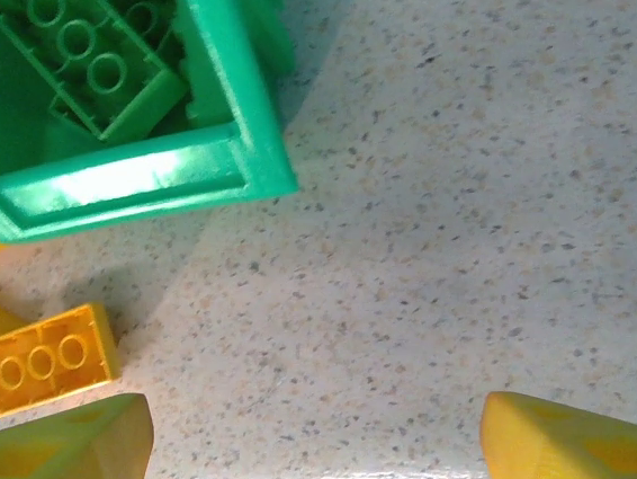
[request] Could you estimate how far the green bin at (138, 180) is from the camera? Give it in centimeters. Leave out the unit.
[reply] 14.6
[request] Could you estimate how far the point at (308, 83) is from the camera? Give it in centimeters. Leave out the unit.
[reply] 17.6
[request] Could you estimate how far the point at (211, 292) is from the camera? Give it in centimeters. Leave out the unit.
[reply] 18.1
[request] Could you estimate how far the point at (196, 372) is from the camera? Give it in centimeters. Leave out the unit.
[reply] 18.0
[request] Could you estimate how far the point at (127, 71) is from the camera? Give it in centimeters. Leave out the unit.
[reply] 14.5
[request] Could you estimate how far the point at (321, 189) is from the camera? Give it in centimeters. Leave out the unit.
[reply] 17.2
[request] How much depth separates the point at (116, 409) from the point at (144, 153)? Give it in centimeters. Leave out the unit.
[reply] 6.0
